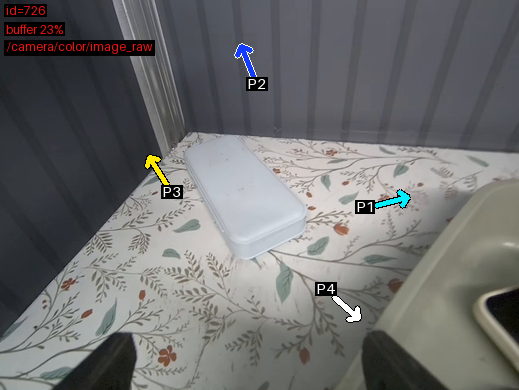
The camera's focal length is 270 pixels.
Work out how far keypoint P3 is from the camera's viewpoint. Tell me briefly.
It's 46.7 centimetres away.
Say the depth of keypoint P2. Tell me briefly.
Looks like 41.3 centimetres.
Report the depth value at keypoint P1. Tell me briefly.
32.3 centimetres.
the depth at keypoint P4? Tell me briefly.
I'd say 22.2 centimetres.
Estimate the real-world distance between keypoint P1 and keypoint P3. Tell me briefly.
Estimated: 40.3 centimetres.
